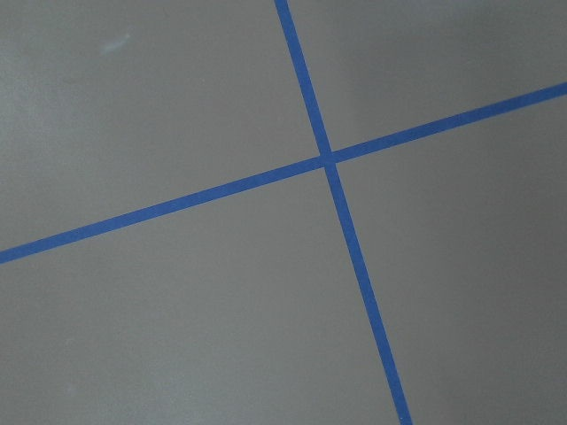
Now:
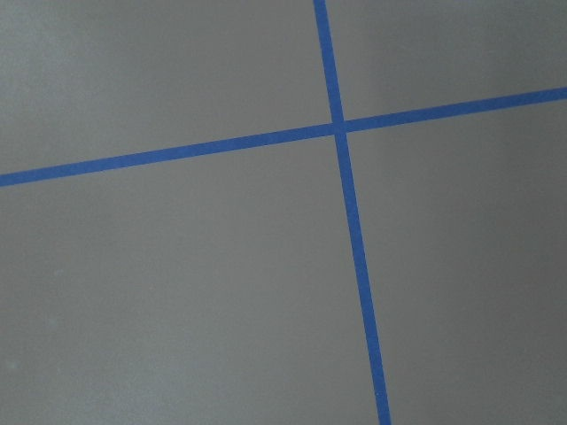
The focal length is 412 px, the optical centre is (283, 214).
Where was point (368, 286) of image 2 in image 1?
[378, 312]
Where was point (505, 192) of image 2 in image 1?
[501, 201]
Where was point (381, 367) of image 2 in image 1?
[401, 390]
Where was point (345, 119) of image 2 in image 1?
[333, 149]
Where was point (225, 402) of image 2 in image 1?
out of view
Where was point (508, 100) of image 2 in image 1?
[491, 109]
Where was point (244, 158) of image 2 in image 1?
[238, 203]
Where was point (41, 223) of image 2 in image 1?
[45, 294]
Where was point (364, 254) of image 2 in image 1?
[370, 281]
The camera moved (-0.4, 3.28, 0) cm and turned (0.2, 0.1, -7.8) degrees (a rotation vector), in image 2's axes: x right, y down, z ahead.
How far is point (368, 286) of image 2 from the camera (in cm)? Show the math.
Match in image 1: (378, 312)
Lens distortion: small
With the camera's turn undone = (378, 312) rotated by (-0.2, -0.1, 7.8) degrees = (363, 325)
Shift in y = 325 − 286 = 39 px
Pixels from centre = 325 − 214 = 111 px
Depth = (focal length × move down − pixels from centre × move ahead) / shift = (412 × 3.28 − 111 × 0) / 39 = (1351.36 − 0) / 39 = 1351.36 / 39 = 34.7 cm
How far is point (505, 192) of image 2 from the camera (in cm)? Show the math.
Match in image 1: (501, 201)
Lens distortion: small
With the camera's turn undone = (501, 201) rotated by (-0.2, -0.1, 7.8) degrees = (500, 232)
Shift in y = 232 − 192 = 40 px
Pixels from centre = 232 − 214 = 18 px
Depth = (focal length × move down − pixels from centre × move ahead) / shift = (412 × 3.28 − 18 × 0) / 40 = (1351.36 − 0) / 40 = 1351.36 / 40 = 33.8 cm
